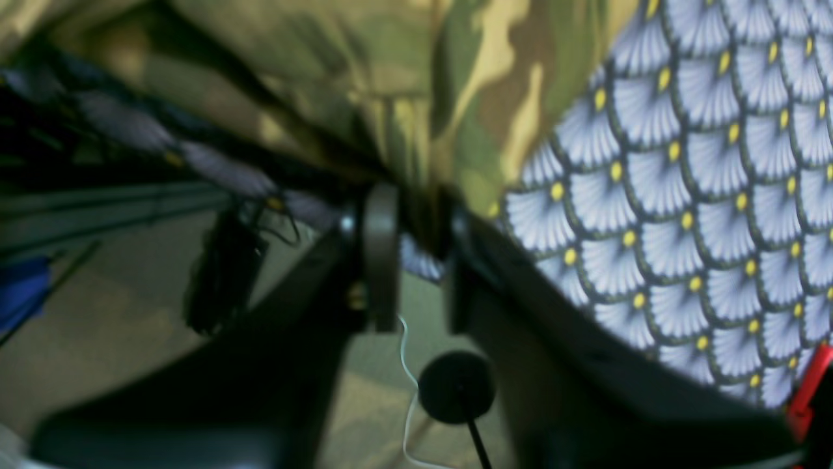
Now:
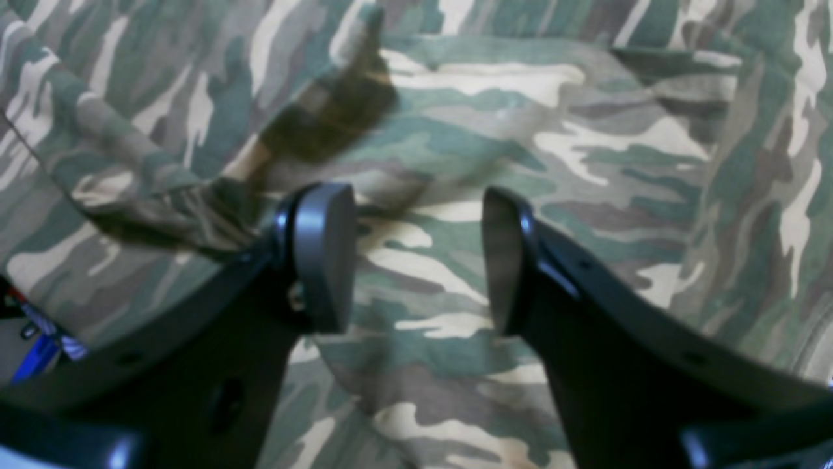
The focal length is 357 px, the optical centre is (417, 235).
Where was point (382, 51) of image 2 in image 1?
out of view
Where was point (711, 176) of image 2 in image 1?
out of view
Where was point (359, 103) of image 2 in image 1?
out of view
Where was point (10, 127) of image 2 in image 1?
out of view
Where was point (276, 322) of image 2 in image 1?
on the gripper
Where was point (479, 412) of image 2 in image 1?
out of view
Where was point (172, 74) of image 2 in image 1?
out of view
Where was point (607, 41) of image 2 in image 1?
out of view
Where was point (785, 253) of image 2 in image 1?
out of view
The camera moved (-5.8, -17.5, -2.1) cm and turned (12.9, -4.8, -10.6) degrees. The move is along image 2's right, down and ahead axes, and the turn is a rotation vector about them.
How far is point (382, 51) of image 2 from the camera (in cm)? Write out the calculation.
Same point in image 1: out of view, so can't triangulate
Depth ≈ 16.6 cm
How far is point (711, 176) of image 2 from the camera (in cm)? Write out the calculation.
Same point in image 1: out of view, so can't triangulate
Depth ≈ 15.3 cm
